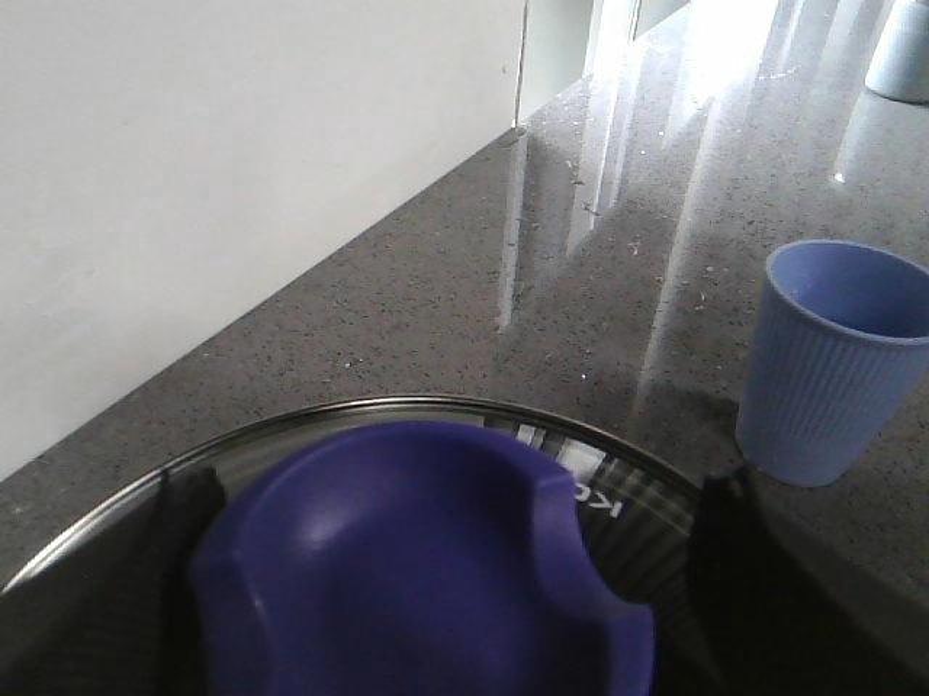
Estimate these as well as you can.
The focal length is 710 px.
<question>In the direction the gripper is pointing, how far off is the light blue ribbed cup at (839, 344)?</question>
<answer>approx. 18.1 centimetres</answer>
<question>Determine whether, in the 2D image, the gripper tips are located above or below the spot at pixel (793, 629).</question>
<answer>above</answer>
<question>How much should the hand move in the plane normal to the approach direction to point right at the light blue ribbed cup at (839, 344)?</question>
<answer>right by 16.0 centimetres, down by 4.5 centimetres</answer>
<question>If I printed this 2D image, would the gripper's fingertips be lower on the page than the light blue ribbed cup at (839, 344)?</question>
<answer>yes</answer>
